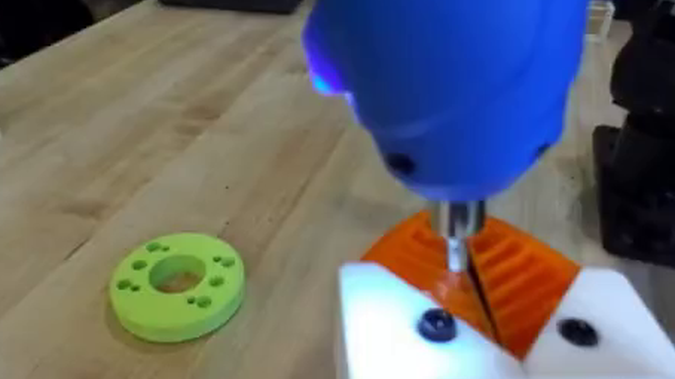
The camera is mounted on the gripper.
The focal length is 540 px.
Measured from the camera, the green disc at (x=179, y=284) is 0.38m away.
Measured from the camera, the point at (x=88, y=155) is 0.52m away.
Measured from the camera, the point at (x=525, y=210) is 0.47m away.
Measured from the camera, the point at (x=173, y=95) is 0.62m away.
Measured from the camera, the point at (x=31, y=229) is 0.42m away.
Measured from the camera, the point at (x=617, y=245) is 0.42m away.
